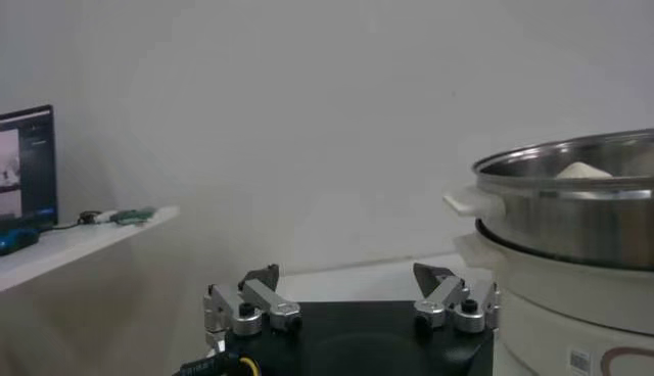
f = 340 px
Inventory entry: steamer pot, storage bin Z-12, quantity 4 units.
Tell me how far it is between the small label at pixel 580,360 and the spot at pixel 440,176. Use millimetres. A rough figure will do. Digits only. 432
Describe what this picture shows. A robot gripper with two metal jaws reaches in from the bottom of the view, with a white cooker-like appliance holding a metal pot on the right and a computer screen on a white surface on the left, against a plain pale wall.
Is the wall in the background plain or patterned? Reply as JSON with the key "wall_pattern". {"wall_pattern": "plain"}
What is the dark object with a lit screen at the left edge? It looks like a computer screen, probably a laptop's, standing on a white shelf or table.
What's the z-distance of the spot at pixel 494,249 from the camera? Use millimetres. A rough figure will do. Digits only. 353
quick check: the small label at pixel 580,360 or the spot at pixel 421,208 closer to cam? small label at pixel 580,360
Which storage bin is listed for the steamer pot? The steamer pot is listed in storage bin Z-12.
